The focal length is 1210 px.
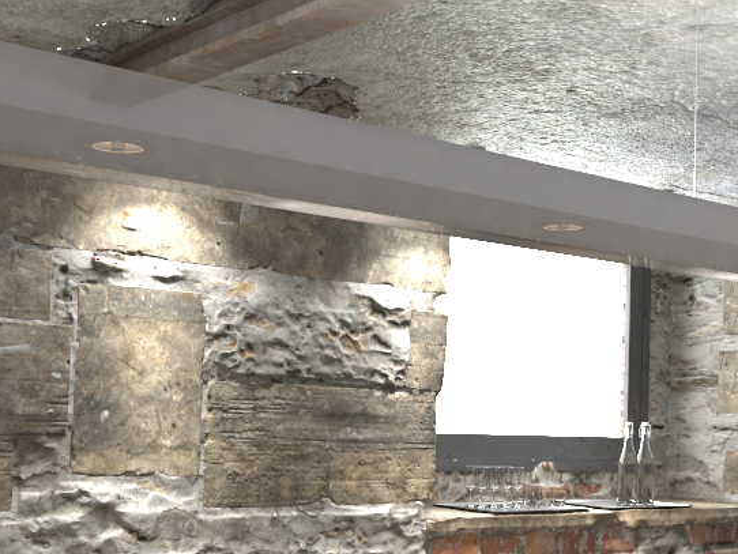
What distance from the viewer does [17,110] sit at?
1.24 m

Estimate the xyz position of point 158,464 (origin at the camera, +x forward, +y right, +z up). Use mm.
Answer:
(3028, -533, -476)

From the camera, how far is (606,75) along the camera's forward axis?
2754mm

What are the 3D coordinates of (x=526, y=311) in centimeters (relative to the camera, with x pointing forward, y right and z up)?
(448, 58, -13)

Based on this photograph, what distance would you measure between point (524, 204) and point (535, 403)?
2850 mm

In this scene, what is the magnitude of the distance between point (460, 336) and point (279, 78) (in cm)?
159

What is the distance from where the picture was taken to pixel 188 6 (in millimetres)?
2366

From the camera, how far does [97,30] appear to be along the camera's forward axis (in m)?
2.58

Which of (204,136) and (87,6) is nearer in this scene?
(204,136)

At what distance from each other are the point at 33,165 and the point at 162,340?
179cm

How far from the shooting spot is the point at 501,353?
4383mm

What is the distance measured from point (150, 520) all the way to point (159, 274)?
0.62m

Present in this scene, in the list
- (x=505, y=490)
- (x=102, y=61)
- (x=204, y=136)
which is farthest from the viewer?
(x=505, y=490)

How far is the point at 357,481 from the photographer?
3.43m

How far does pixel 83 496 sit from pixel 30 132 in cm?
179

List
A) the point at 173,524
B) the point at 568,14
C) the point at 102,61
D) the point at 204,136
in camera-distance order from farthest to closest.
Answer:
the point at 173,524, the point at 102,61, the point at 568,14, the point at 204,136

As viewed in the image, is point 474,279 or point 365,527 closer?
point 365,527

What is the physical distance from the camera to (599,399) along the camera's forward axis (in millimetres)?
4707

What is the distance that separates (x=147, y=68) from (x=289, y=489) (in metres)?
1.24

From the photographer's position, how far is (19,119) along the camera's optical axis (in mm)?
1245

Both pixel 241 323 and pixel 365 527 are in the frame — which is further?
pixel 365 527

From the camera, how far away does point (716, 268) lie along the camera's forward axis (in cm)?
199

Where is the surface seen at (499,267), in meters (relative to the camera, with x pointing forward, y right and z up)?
(4.40, 0.47, 0.03)
